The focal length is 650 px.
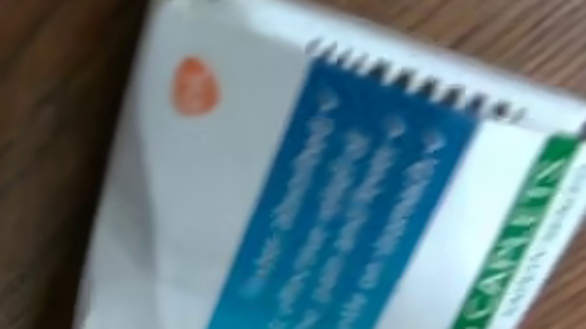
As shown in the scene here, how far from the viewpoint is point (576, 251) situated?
105 millimetres

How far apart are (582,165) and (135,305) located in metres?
0.04

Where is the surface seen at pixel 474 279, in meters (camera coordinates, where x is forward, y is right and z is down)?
(0.063, 0.017, 0.011)

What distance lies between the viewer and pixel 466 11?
90mm

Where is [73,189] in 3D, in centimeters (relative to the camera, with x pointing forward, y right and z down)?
(9.1, -3.2, 0.4)

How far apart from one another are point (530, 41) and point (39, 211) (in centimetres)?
7.2

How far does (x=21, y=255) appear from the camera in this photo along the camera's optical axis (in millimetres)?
94

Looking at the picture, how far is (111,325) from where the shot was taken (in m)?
0.06

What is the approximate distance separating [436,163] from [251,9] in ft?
0.07

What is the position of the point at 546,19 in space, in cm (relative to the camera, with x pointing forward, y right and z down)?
(9.2, 3.3, -1.9)

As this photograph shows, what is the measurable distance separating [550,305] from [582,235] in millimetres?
13

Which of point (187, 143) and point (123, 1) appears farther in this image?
point (123, 1)

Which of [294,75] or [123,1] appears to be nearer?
[294,75]

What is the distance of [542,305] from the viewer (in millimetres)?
108

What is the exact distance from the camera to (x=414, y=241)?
0.194 feet

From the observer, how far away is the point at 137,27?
8.4 centimetres

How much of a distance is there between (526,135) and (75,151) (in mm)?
59

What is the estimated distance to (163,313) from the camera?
0.06 m

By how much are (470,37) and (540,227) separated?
0.04m

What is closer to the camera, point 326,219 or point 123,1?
point 326,219

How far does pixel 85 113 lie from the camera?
0.287 feet
